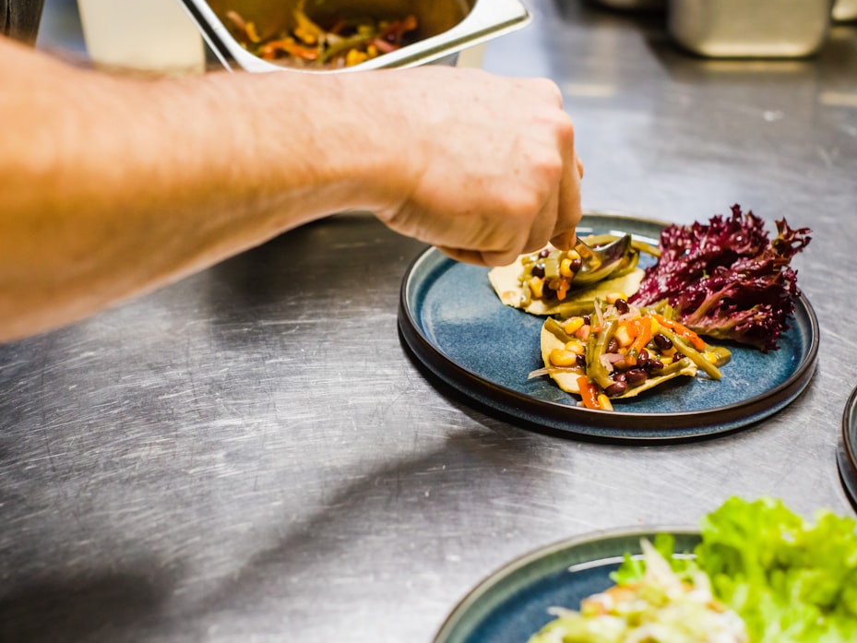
1. What length does the blue plate with salad at (697, 302) have?
Options: 26.5 cm | 41.3 cm
26.5 cm
2. Determine the distance from the blue ceramic plate at (512, 352) to the tortilla at (574, 372).
Options: 4.8 cm | 1.7 cm | 1.0 cm | 2.9 cm
4.8 cm
3. Where along the depth axis is the tortilla at (574, 372), counting from the camera?
Options: 81.4 cm | 178.5 cm | 391.4 cm | 858.3 cm
81.4 cm
4. What's the span of the blue ceramic plate at (512, 352) along its longest direction?
Options: 16.8 cm | 25.4 cm
25.4 cm
5. depth of the blue ceramic plate at (512, 352)
Options: 84.5 cm | 24.2 cm | 45.2 cm
84.5 cm
